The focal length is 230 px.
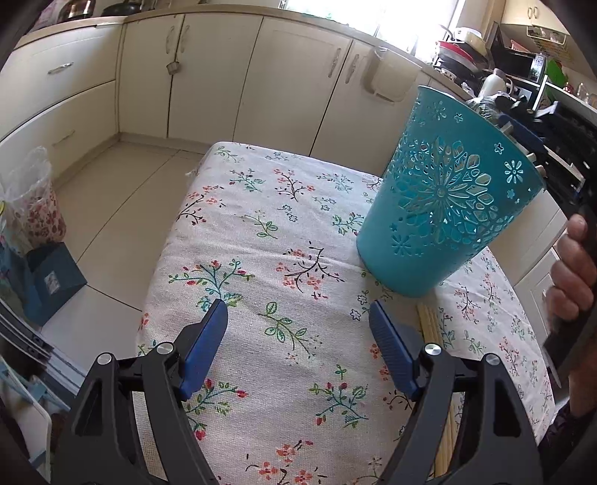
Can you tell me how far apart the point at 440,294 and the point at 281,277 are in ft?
0.57

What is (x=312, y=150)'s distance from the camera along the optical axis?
3.257 feet

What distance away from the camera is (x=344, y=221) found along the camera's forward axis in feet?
0.79

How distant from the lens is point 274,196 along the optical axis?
232 mm

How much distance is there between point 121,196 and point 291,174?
2.725 feet

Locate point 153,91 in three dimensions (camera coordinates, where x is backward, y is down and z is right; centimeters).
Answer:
(-76.7, -72.8, -69.5)

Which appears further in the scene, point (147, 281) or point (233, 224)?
point (147, 281)

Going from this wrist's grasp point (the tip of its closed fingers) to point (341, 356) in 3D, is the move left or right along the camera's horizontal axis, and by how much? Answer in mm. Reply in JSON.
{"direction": "right", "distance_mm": 30}

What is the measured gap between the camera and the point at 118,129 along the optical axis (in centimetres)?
88.0

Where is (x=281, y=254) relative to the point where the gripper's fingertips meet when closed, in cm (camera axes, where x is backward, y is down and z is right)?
(-5.3, -2.6, -1.2)

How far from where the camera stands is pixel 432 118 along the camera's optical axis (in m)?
0.12

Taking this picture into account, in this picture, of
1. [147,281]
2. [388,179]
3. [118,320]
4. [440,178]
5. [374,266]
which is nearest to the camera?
[440,178]

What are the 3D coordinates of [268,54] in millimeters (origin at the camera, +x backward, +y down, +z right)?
(-687, -752, -116)

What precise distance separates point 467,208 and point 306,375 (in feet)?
0.48

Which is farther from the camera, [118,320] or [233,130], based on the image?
[233,130]

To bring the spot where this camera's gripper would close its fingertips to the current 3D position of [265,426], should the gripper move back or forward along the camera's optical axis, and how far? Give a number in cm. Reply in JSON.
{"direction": "back", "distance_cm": 3.8}

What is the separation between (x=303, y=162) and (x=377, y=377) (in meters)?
0.27

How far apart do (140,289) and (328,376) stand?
1.974 feet

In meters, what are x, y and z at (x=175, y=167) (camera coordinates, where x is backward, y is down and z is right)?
(-0.927, -0.352, -0.570)

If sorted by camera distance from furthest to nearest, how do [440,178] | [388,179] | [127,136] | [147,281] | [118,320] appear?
1. [127,136]
2. [147,281]
3. [118,320]
4. [388,179]
5. [440,178]

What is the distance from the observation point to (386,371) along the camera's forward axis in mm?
135

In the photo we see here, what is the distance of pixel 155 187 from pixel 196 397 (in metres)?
0.94

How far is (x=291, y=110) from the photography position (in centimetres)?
86.5

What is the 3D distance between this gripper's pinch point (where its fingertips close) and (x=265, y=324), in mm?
27

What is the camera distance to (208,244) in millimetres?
165

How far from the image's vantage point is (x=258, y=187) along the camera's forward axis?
9.25 inches

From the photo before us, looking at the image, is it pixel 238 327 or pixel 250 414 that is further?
pixel 238 327
